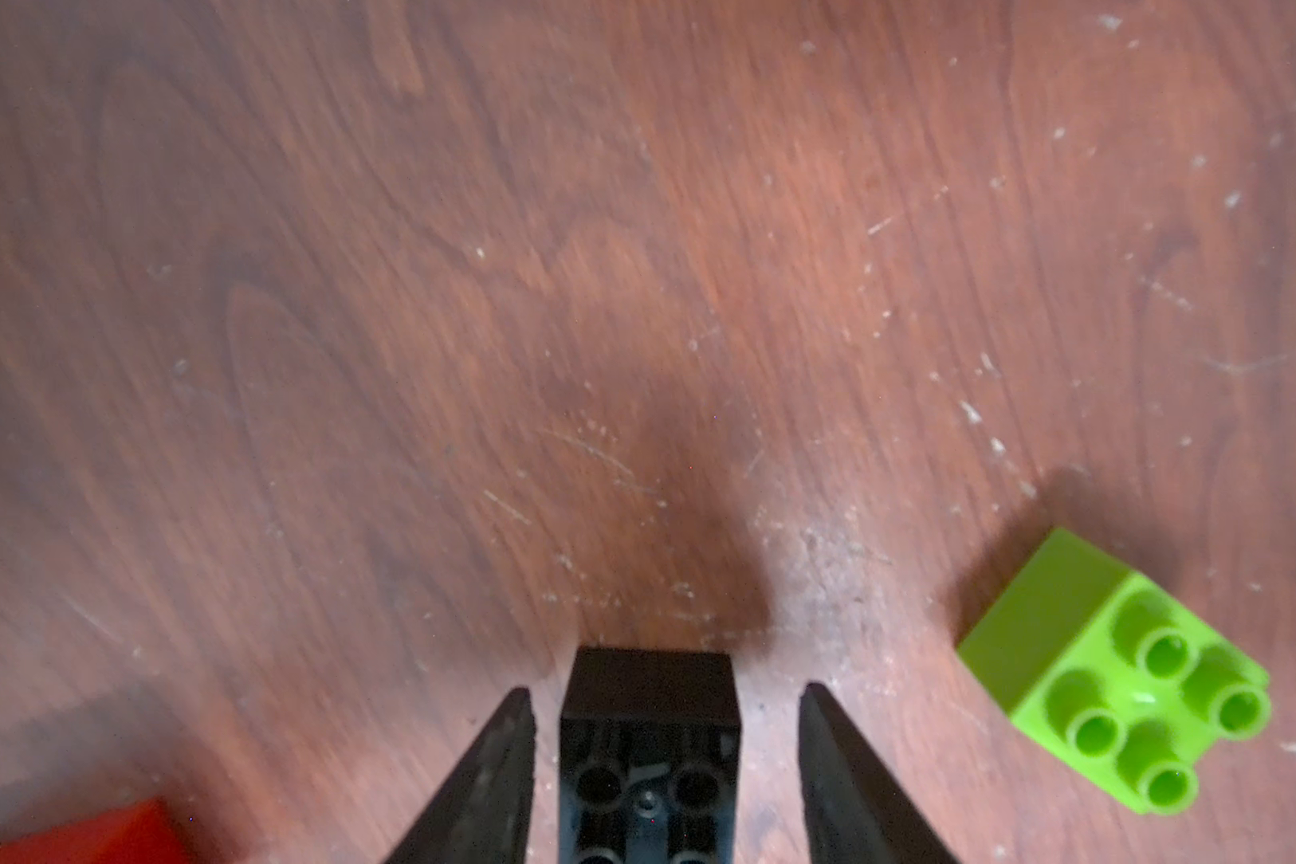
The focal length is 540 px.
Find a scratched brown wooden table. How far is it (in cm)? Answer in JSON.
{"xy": [664, 239], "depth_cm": 9.9}
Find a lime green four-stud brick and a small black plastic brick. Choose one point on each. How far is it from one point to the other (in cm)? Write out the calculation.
Lime green four-stud brick: pixel (1110, 669), depth ≈ 9.1 cm
Small black plastic brick: pixel (649, 743), depth ≈ 8.8 cm
Difference across the image ≈ 7.9 cm
Depth difference = 9.1 − 8.8 = 0.3 cm
Distance = √(difference across the image² + depth difference²) = √(7.9² + 0.3²) = 7.9 cm
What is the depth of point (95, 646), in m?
0.11
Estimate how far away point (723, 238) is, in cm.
9.9
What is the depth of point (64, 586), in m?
0.11
